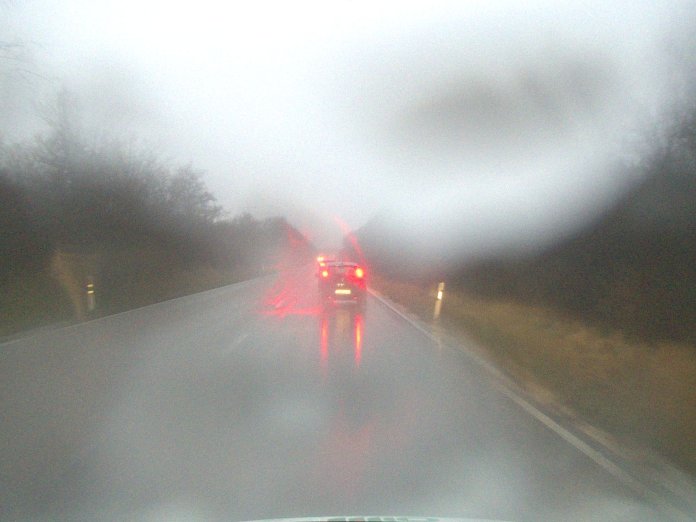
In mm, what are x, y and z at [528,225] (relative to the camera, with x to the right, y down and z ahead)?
(7076, -1340, 27539)

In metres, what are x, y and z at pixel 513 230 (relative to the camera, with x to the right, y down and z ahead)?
(6.86, -1.21, 29.22)

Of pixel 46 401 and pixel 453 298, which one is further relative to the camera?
pixel 453 298

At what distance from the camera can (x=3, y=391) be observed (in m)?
7.97

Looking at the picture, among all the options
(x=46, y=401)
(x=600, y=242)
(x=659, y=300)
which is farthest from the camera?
(x=600, y=242)

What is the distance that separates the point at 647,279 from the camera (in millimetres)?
15694

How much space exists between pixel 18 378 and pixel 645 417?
7365 millimetres

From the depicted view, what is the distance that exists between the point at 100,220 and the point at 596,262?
860 inches

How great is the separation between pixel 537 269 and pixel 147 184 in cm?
2225

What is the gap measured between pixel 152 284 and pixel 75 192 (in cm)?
762

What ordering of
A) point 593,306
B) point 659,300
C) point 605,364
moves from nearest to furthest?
point 605,364 → point 659,300 → point 593,306

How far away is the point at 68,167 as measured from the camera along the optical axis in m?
28.4

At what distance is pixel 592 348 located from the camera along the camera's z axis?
40.9 feet

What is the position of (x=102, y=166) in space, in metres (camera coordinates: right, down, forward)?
(-12.36, -4.55, 35.36)

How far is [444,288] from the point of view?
1879 centimetres

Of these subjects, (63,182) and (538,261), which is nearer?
(538,261)

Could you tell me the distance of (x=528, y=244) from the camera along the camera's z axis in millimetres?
26527

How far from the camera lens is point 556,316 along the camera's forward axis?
2014cm

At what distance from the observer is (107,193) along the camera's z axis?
3337 centimetres

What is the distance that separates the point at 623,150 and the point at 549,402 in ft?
40.2

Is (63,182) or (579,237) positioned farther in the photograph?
(63,182)

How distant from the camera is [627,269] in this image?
1701cm

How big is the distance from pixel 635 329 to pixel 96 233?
23.7 m
